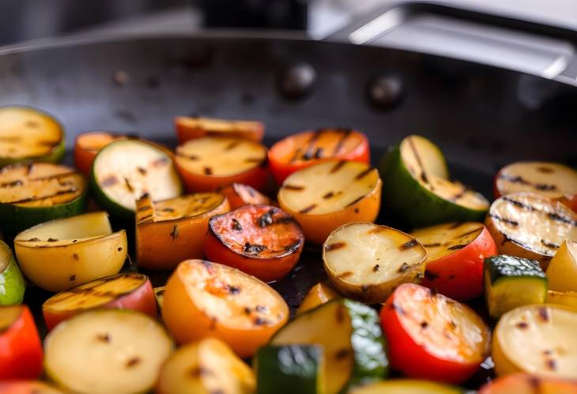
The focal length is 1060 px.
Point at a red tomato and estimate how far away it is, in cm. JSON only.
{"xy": [432, 335], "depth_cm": 39.5}
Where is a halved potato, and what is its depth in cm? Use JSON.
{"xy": [70, 251], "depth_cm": 43.1}
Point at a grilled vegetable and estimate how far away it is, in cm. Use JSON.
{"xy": [222, 305], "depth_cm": 39.9}
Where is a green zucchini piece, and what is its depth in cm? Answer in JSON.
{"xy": [426, 186], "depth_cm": 48.4}
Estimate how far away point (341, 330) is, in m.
0.379
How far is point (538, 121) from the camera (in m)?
0.559
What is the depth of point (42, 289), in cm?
45.0
